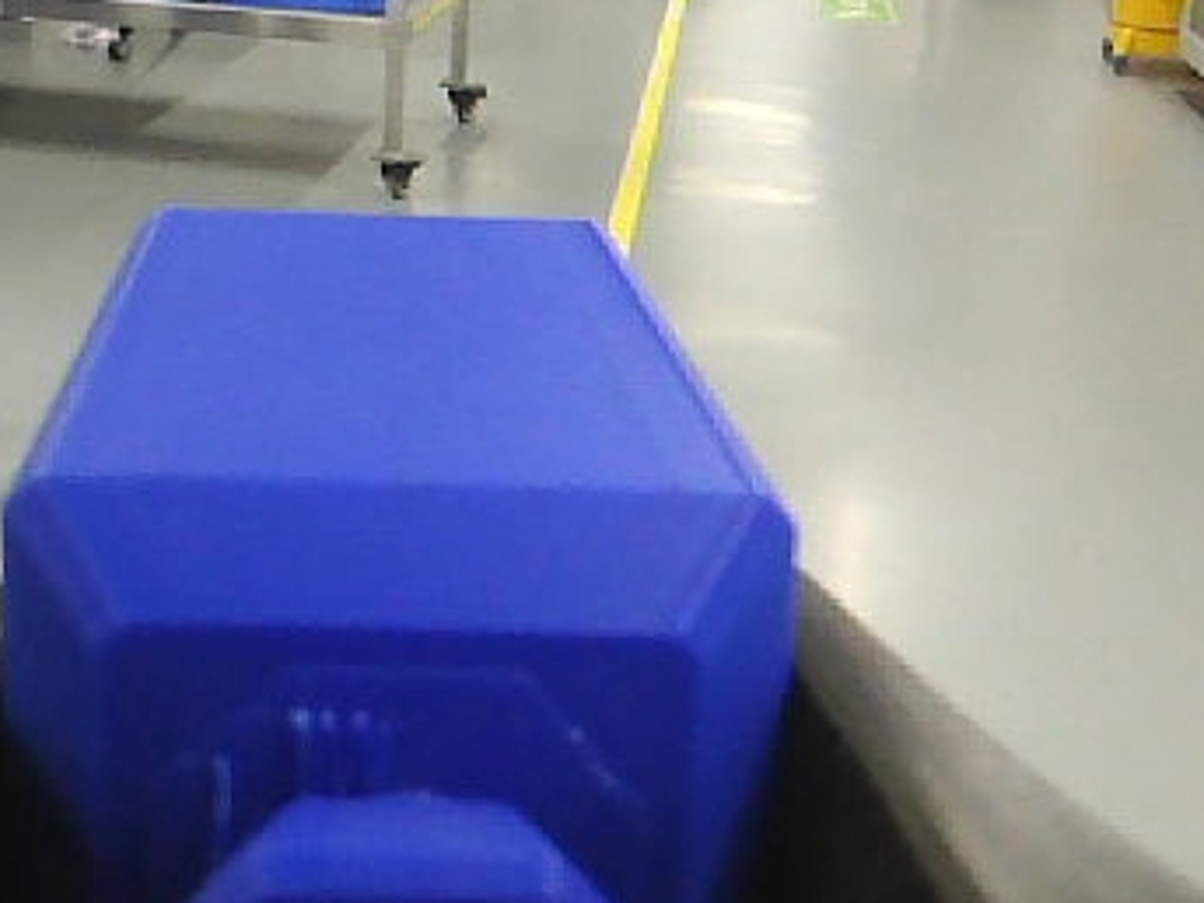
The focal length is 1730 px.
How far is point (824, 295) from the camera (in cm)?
325.3
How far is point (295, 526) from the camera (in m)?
0.095
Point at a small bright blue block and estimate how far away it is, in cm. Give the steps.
Pixel: (397, 505)
Opposite edges: (1, 683), (785, 704)
Apparent span = √((785 - 1)² + (704 - 683)²) = 784 px
Actual span ≈ 4.4 cm
Distance = focal length × actual span / apparent span = 1730 × 4.4 / 784 = 9.7 cm
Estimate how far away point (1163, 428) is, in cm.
272.7
